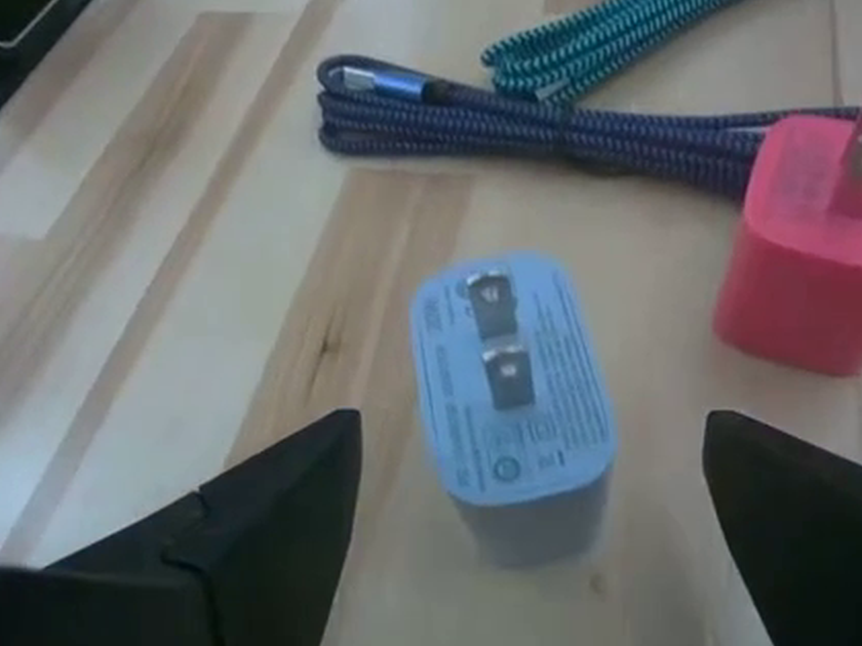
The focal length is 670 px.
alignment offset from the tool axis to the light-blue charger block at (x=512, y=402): Left 0 cm, up 1 cm
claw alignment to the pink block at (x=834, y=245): Right 5 cm, up 3 cm
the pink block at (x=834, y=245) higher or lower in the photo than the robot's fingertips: Higher
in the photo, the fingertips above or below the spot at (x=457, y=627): Above
